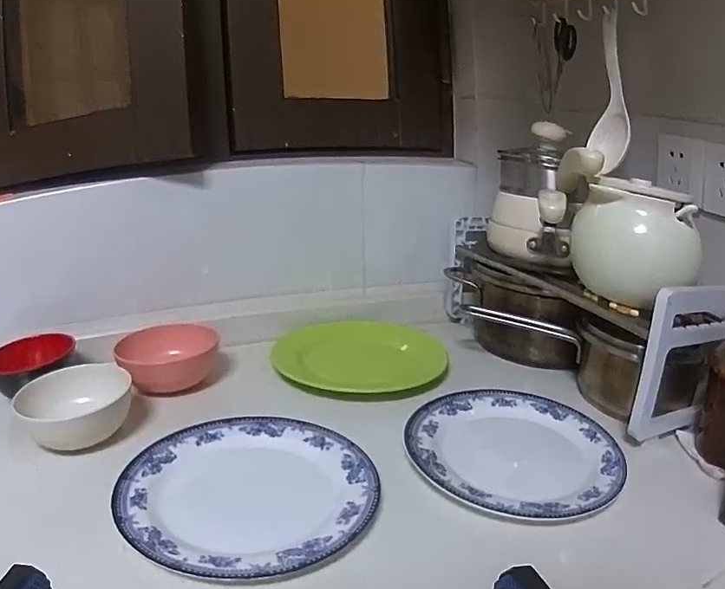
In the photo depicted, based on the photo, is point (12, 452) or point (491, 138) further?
point (491, 138)

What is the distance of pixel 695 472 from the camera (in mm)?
454

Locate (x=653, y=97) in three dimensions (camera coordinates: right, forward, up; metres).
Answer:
(0.402, 0.622, 0.287)

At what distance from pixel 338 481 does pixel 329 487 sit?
10 millimetres

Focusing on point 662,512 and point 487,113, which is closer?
point 662,512

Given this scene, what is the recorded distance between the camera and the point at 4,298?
601 mm

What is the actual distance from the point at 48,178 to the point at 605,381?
2.412 feet

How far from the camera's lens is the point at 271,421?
0.502 meters

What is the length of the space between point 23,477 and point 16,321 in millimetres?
292

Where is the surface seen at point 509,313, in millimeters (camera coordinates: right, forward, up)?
(187, 664, -19)

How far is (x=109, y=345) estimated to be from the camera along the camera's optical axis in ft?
2.161

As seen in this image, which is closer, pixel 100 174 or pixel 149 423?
pixel 149 423

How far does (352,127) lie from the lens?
790mm

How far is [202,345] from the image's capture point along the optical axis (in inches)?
24.84

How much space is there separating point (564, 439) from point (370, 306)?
36.3 centimetres

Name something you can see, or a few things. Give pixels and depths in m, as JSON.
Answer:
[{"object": "cream kettle", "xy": [636, 242], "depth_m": 0.484}]

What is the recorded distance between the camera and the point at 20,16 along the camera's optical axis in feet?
1.866

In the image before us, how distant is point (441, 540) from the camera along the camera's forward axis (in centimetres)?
36.6
